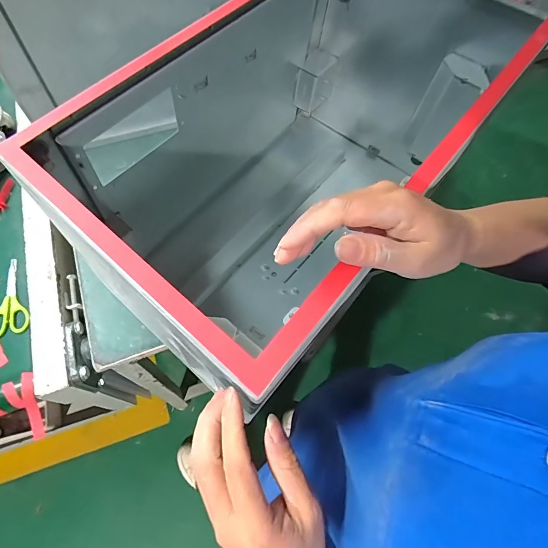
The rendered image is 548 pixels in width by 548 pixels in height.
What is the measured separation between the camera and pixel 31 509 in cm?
107.9

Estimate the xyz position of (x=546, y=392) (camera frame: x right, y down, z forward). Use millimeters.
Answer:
(138, 59, 206)

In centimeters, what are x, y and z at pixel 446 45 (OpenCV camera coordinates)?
(23.7, -31.8, 51.2)

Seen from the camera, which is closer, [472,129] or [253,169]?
[472,129]

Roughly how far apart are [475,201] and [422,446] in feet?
5.747

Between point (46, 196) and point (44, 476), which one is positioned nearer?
point (46, 196)

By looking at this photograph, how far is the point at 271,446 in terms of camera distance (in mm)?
230

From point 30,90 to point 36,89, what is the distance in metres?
0.010

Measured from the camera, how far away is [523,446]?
0.191 metres

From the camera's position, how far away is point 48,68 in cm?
52.7

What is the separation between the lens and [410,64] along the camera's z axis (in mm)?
581

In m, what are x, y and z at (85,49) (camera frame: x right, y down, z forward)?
(-0.288, -0.344, 0.512)

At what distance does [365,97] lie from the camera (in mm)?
662

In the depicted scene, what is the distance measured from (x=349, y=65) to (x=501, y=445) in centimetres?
62.6

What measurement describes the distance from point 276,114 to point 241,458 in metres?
0.617

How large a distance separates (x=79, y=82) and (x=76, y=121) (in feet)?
0.989

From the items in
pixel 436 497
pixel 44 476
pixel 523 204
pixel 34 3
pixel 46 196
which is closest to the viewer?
pixel 436 497

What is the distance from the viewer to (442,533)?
182 millimetres

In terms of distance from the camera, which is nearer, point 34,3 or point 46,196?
point 46,196

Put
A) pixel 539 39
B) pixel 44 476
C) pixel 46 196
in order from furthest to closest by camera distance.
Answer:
pixel 44 476 → pixel 539 39 → pixel 46 196

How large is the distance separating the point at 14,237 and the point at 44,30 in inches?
12.87

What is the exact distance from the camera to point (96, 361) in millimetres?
530

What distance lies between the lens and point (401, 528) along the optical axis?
0.192 metres
